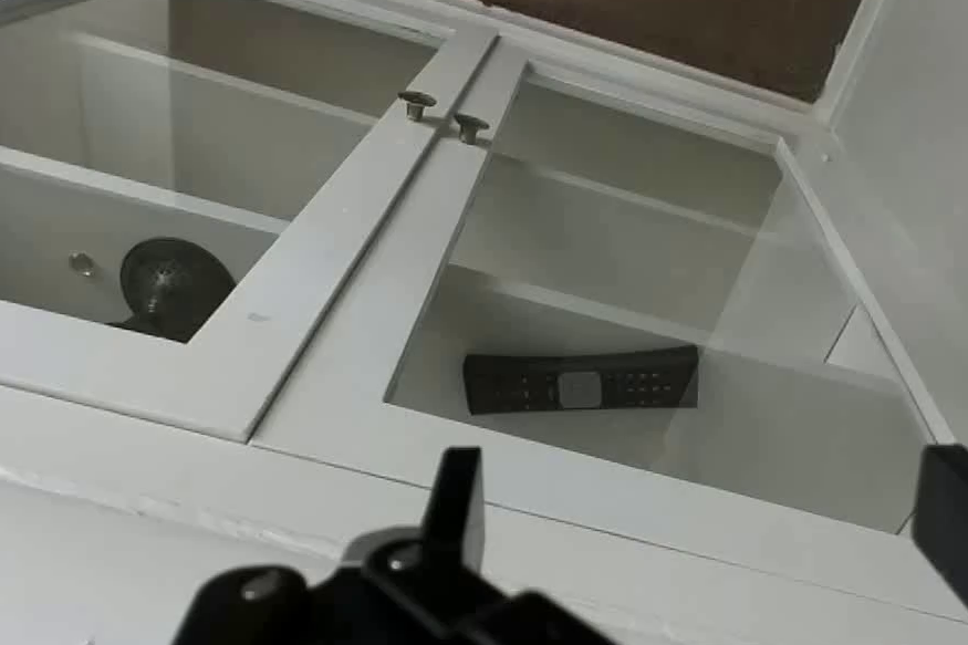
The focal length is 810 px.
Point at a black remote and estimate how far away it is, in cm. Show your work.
Location: (647, 377)
Edge pixels: (465, 385), (695, 376)
Size in pixels = √((695 - 465)² + (385 - 376)²) = 230 px
Actual size ≈ 16.1 cm
Distance = focal length × actual size / size in pixels = 810 × 16.1 / 230 = 56.7 cm
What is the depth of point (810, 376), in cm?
55.4
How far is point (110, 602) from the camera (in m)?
0.271
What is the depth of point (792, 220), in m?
0.838
